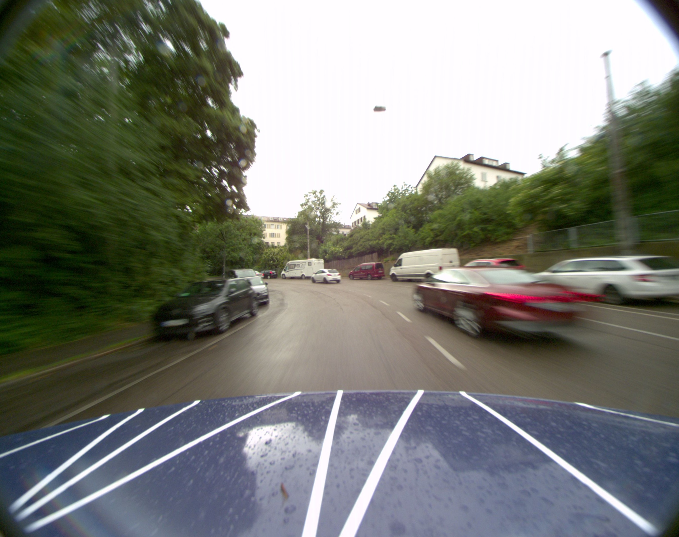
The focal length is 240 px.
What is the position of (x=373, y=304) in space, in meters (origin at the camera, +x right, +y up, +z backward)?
(1.43, -1.46, -10.45)

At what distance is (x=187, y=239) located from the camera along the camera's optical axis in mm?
12786

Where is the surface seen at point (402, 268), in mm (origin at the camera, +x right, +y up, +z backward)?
(5365, 201, -20760)

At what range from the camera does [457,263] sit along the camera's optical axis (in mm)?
17373

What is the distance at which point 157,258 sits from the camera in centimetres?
987

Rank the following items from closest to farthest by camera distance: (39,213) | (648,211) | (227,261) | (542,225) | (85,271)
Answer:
(39,213), (85,271), (648,211), (542,225), (227,261)

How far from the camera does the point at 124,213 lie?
6122mm

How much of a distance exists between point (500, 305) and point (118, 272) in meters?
10.3

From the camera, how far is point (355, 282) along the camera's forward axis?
959 inches

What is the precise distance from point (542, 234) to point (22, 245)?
71.4ft

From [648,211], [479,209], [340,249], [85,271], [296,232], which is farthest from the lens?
[296,232]

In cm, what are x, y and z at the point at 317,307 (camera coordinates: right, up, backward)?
(-105, -164, -1063)

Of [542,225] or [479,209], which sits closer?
[542,225]

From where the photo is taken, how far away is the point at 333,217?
77.2 m

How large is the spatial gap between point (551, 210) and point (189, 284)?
66.2 ft

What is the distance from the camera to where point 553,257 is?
44.4 feet

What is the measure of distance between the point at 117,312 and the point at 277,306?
589 centimetres

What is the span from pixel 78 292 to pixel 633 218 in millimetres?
21910

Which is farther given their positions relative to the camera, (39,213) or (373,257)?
(373,257)

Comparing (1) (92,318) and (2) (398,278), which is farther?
(2) (398,278)

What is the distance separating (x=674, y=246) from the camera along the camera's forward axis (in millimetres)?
8992

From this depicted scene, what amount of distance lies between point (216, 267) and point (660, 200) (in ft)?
185

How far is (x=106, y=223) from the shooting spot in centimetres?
576
